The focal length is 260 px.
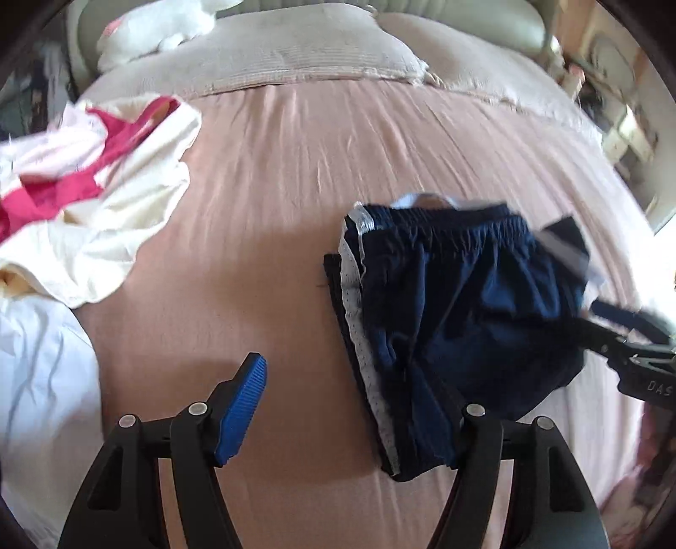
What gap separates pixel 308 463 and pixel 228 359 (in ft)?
0.236

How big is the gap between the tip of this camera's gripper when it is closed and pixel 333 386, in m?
0.018

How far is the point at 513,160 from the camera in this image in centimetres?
25.5

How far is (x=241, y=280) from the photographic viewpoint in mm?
152

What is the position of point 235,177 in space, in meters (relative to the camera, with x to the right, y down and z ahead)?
(-0.081, -0.091, 0.189)

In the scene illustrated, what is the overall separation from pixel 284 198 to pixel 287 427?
0.502 feet

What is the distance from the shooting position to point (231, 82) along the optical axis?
0.233m

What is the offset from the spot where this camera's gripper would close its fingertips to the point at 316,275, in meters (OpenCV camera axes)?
(-0.010, -0.043, 0.028)

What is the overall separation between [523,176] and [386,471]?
345 millimetres

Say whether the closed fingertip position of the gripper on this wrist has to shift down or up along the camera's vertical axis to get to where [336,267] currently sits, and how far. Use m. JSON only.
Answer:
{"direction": "up", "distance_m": 0.047}

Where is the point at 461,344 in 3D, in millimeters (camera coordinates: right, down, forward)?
(68, 30, 125)

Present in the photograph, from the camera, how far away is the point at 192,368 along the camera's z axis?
0.415 ft

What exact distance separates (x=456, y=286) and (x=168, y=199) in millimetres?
192

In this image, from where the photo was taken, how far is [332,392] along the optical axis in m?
0.131

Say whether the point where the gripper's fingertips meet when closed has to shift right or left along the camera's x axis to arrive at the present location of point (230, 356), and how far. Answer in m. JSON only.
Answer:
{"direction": "left", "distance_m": 0.057}

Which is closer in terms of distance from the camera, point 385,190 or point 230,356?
point 230,356

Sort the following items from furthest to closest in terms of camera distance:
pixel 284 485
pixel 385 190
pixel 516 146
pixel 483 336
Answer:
pixel 516 146
pixel 385 190
pixel 483 336
pixel 284 485

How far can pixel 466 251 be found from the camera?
0.127m

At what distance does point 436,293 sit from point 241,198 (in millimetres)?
151

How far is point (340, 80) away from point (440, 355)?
35.5 centimetres

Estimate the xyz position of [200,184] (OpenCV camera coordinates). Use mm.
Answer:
(-111, -86, 183)

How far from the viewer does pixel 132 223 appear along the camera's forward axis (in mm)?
131

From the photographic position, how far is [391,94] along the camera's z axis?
0.900 ft

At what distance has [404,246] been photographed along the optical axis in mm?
126

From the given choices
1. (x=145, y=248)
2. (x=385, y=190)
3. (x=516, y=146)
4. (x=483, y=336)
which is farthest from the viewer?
(x=516, y=146)

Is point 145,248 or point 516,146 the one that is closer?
point 145,248

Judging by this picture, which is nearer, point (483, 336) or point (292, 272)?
point (483, 336)
